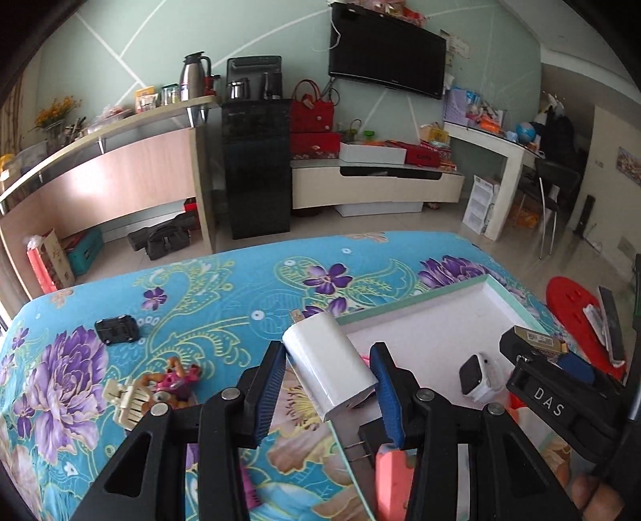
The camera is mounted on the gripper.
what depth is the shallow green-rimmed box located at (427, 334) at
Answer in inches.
10.6 in
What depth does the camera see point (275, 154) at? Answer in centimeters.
103.3 cm
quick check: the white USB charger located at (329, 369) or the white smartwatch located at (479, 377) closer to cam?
the white USB charger
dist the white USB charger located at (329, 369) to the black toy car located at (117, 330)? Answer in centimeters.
28.5 cm
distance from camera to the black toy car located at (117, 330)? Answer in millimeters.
219 mm
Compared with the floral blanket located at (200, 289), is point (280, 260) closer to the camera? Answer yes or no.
no
